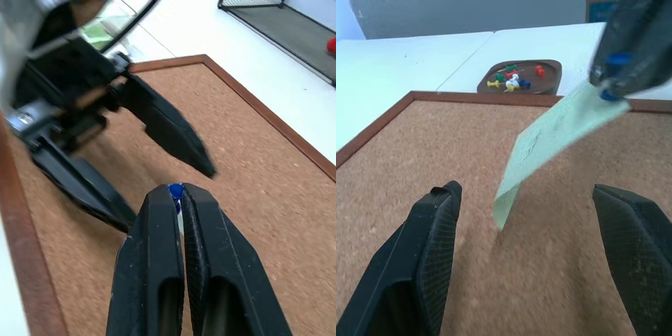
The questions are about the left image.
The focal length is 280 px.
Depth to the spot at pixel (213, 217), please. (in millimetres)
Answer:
That's 75 millimetres.
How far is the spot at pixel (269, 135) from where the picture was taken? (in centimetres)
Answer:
Looks like 29.1 centimetres.
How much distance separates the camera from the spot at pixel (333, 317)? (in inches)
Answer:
It's about 7.1 inches away.
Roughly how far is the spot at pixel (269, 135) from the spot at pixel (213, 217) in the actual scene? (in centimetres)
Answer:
approx 24.0 centimetres
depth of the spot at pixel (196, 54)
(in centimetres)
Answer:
38.8 centimetres, roughly.
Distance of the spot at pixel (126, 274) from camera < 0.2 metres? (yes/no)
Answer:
Yes.
